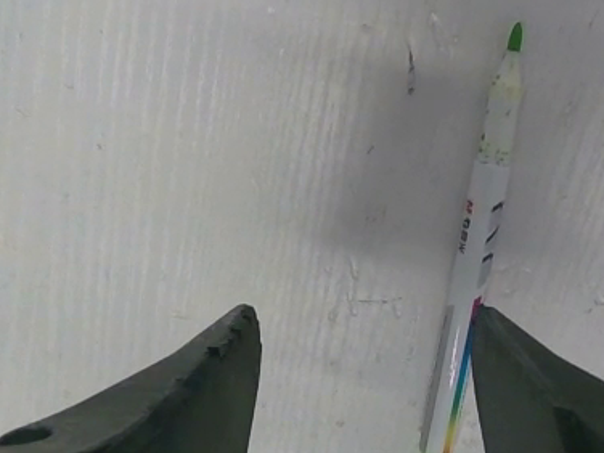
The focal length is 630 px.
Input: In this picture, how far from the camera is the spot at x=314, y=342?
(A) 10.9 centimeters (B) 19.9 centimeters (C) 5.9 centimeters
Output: B
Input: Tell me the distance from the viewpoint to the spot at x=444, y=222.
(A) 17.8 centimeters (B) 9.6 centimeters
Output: A
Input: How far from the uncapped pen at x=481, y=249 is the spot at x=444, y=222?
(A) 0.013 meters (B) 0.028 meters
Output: A
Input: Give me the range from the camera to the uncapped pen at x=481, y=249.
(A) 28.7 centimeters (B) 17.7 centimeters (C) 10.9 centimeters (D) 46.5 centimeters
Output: B
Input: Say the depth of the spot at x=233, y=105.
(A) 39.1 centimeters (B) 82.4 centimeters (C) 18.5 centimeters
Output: C
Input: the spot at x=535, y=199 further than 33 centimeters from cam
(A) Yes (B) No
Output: B
